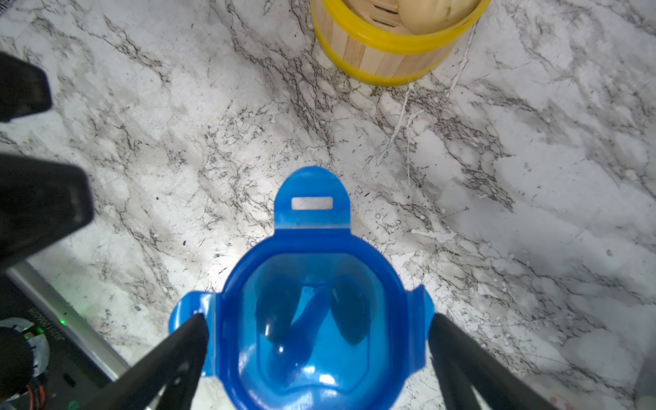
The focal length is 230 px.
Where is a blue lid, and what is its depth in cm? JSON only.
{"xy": [317, 325], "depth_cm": 9.9}
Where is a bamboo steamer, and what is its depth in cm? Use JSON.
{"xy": [367, 43], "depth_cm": 19.9}
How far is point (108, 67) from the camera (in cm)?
25.0
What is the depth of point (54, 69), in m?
0.249
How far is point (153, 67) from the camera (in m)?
0.251
